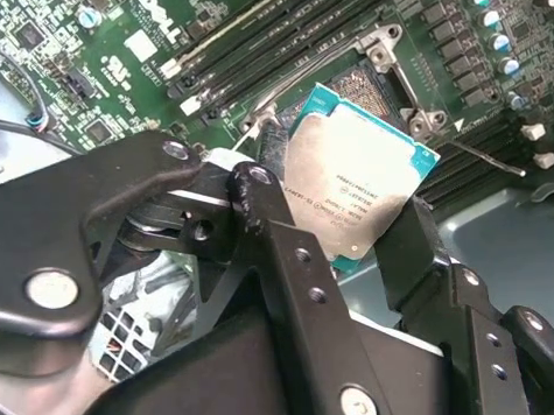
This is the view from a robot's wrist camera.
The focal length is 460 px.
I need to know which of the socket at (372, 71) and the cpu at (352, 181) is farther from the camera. the socket
